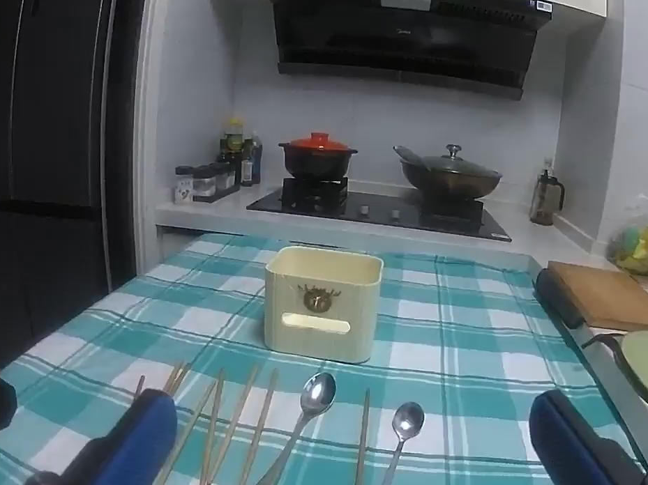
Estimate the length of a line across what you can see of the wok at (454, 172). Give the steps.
Actual span ≈ 28.1 cm
Edges: (404, 174), (495, 171)
Apparent span = √((495 - 404)² + (174 - 171)²) = 91 px
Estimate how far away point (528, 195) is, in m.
1.542
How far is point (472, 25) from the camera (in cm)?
119.8
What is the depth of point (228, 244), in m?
1.056
